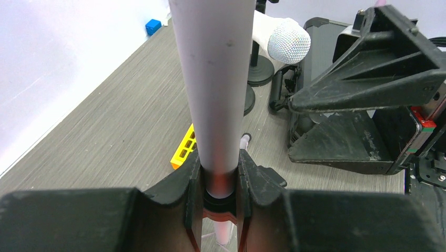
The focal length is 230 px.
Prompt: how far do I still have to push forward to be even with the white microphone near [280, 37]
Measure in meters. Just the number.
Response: 0.156

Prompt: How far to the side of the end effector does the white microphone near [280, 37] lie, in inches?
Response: right by 2.7

